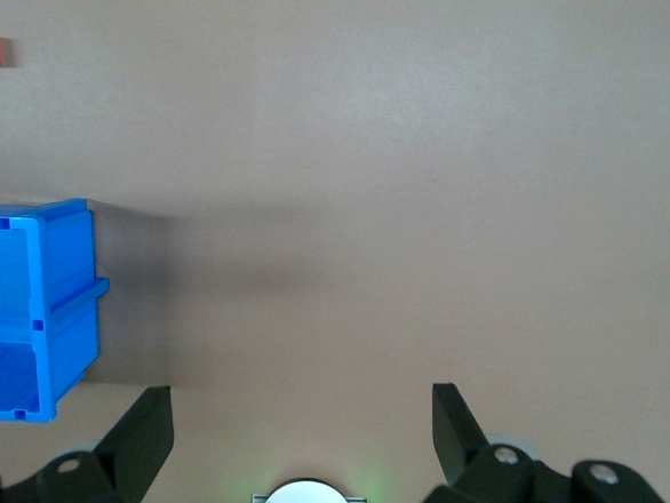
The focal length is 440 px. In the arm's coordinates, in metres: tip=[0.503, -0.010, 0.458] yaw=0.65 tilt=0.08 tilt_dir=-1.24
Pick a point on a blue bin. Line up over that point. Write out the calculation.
Blue bin: at (33, 288)
Where the gripper would land: (328, 210)
Error right in the image ≈ -0.322 m
Error up in the image ≈ -0.058 m
Image right, in the arm's axes = (cos(yaw), sin(yaw)) = (cos(0.65), sin(0.65)) = (0.796, 0.605)
Image up, in the arm's axes = (-sin(yaw), cos(yaw)) = (-0.605, 0.796)
Move = error right × image right + error up × image up = -0.322 × (0.796, 0.605) + (-0.058) × (-0.605, 0.796) = (-0.221, -0.241) m
Goal = tip + move = (0.503, -0.010) + (-0.221, -0.241) = (0.282, -0.251) m
Length of the move = √((-0.221)² + (-0.241)²) = 0.327 m
Already lined up (within 0.02 m)? 0.327 ≥ 0.02, so no
